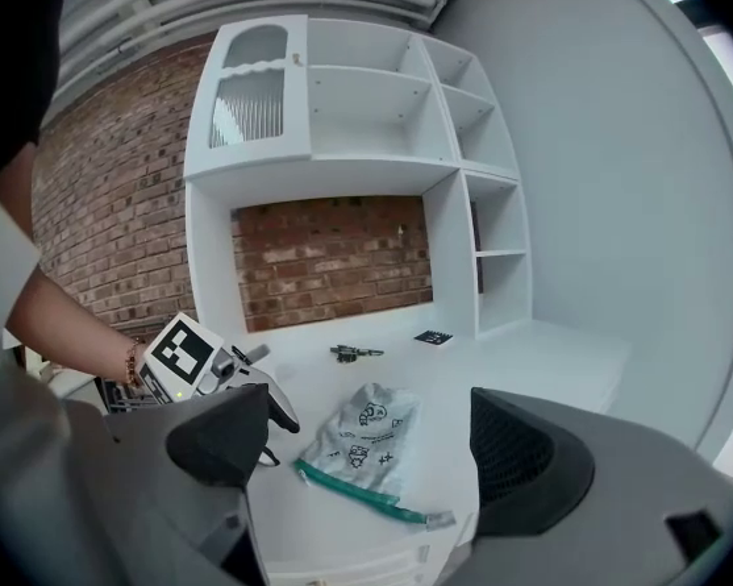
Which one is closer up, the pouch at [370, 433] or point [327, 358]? the pouch at [370, 433]
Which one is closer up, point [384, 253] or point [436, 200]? point [436, 200]
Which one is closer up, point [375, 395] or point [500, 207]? point [375, 395]
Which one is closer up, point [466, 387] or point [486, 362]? point [466, 387]
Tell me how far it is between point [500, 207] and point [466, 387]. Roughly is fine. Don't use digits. sixty-seven centimetres
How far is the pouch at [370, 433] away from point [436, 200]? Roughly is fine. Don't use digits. sixty-eight centimetres
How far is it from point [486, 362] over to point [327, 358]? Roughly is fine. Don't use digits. forty-two centimetres
